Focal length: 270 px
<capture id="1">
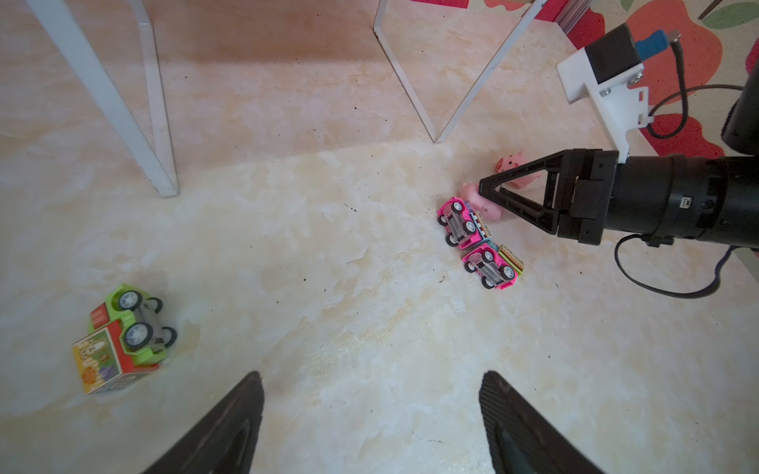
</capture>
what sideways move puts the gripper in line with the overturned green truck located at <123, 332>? Just about 5.8 inches left.
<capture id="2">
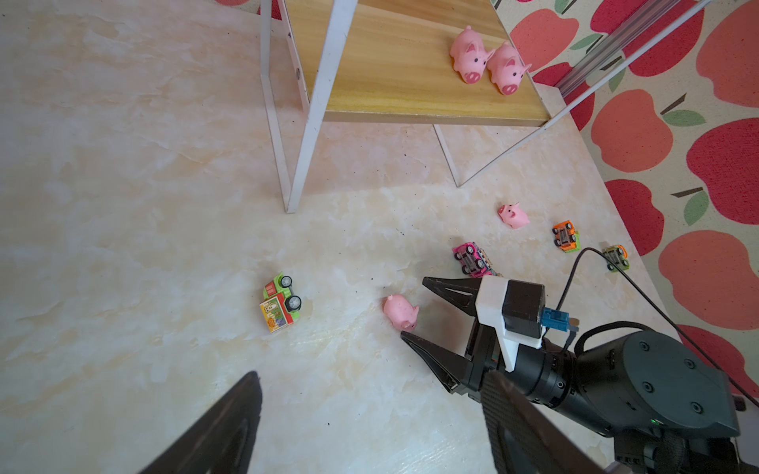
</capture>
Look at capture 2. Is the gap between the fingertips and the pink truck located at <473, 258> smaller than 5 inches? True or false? False
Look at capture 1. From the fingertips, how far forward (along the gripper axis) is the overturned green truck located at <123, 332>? 2.0 inches forward.
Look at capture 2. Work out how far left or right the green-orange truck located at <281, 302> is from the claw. Roughly 3.6 inches left.
